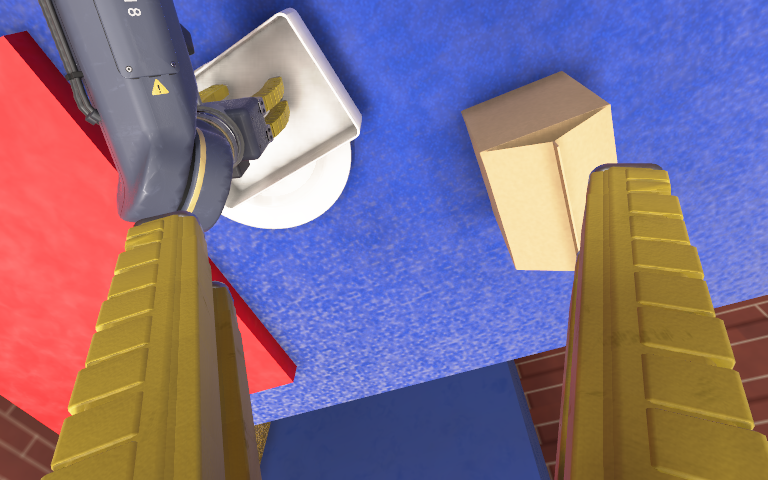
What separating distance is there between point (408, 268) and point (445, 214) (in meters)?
0.12

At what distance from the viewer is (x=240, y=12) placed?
52.9 centimetres

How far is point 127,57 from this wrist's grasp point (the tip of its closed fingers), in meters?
0.26

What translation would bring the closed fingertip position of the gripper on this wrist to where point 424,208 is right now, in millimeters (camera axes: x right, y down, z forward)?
(62, -51, 537)

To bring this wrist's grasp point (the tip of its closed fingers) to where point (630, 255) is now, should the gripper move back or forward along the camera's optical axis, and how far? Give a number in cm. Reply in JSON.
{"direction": "back", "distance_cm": 5.6}

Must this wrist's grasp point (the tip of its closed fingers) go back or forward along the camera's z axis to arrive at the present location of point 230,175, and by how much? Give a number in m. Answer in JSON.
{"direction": "forward", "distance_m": 0.200}

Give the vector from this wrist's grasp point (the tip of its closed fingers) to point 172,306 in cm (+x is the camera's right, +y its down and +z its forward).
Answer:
(-5.1, 1.4, -4.9)

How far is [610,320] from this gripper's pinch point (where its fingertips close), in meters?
0.08

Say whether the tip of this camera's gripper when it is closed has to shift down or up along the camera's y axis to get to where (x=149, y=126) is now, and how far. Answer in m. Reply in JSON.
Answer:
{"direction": "up", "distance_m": 0.083}

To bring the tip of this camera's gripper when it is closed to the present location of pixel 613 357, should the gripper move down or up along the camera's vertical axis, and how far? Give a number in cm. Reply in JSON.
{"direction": "down", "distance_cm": 1.9}

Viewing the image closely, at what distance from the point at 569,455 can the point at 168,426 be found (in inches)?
2.52

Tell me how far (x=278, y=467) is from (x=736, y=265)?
118.8cm

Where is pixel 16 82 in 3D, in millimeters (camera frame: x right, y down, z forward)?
(-467, -200, 541)

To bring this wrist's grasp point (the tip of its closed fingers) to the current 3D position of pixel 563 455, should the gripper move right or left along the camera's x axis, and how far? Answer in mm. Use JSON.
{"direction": "right", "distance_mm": 34}

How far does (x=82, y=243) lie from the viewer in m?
0.68

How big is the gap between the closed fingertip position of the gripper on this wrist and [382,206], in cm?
53.8

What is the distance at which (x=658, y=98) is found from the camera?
583 millimetres

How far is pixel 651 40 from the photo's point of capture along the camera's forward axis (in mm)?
542

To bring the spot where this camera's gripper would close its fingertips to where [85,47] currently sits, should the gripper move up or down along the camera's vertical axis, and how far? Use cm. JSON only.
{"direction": "up", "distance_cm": 13.1}

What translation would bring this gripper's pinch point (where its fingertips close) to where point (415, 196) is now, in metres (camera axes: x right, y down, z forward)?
(0.047, -0.070, 0.525)
